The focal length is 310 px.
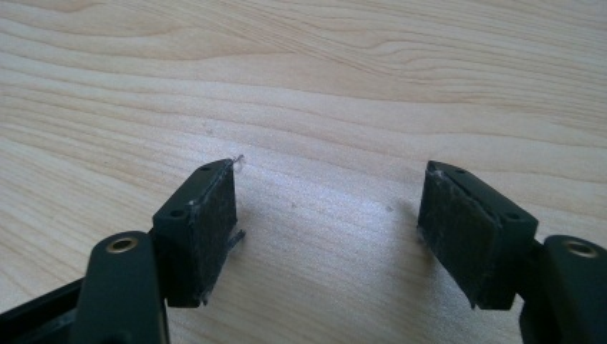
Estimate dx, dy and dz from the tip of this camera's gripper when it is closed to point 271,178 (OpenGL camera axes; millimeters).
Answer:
(-20, 4, 0)

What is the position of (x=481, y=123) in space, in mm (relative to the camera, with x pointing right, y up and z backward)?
(72, 19, -125)

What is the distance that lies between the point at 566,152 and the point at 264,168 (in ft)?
0.38

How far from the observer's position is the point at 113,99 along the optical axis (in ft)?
0.43

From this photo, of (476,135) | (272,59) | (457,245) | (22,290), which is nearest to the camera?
(457,245)

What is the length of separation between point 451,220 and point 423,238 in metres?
0.03

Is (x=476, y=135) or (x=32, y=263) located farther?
(x=476, y=135)

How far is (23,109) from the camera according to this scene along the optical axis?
0.13 meters

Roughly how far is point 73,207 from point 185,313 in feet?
0.18

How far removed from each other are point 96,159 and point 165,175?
28 millimetres

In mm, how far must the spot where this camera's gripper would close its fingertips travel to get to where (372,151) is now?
24

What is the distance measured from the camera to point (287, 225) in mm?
104

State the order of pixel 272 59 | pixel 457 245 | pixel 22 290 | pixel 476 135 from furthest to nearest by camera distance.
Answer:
pixel 272 59 → pixel 476 135 → pixel 22 290 → pixel 457 245

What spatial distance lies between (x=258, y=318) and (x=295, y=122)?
7.2 centimetres

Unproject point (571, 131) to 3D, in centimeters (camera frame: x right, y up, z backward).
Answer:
(10.8, 1.6, -12.4)

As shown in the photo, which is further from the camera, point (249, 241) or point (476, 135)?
point (476, 135)

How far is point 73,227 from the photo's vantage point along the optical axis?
0.339 feet

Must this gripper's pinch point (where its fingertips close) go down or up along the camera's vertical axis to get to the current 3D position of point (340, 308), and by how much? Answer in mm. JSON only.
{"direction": "down", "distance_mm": 34}

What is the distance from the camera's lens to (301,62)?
14.2cm

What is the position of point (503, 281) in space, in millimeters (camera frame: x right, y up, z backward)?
(41, -23, -64)

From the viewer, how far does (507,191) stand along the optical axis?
11.1cm

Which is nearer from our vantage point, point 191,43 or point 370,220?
point 370,220

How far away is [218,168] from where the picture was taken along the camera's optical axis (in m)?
0.08

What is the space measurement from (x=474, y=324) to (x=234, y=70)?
0.427ft

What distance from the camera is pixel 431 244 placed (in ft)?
0.29

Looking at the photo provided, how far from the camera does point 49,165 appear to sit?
0.12 m

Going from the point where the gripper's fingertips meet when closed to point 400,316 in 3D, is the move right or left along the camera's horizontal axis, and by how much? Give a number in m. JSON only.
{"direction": "right", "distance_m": 0.020}
